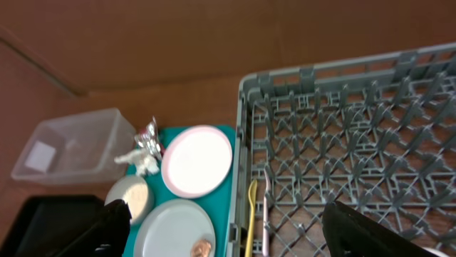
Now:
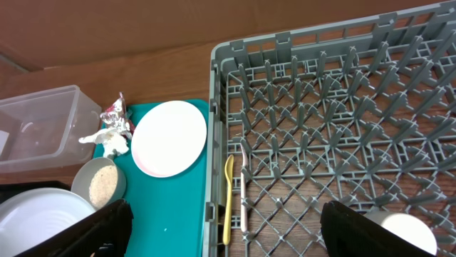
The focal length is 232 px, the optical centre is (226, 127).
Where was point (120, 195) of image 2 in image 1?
[149, 213]
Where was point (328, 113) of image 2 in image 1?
[350, 143]
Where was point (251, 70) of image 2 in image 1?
[276, 101]
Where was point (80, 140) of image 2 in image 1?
[115, 158]
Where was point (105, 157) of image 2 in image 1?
[137, 175]
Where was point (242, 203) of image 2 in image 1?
[264, 227]
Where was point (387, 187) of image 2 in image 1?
[415, 221]
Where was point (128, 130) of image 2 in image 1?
[158, 152]
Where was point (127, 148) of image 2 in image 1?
[158, 169]
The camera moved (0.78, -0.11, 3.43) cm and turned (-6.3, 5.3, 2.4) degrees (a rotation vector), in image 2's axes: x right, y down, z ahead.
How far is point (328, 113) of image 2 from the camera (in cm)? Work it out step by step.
Same point in image 1: (350, 143)
Lens distortion: small
Without the rotation = (350, 143) rotated by (6.3, -5.3, -2.4) degrees = (324, 113)
Shift in x = 324 - 328 = -4 px, too small to triangulate
Depth ≈ 42.4 cm
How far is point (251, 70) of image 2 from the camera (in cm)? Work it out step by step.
Same point in image 1: (276, 101)
Lens distortion: small
Without the rotation = (276, 101) rotated by (6.3, -5.3, -2.4) degrees = (253, 74)
Shift in y = 74 - 70 = 4 px, too small to triangulate
Depth ≈ 54.1 cm
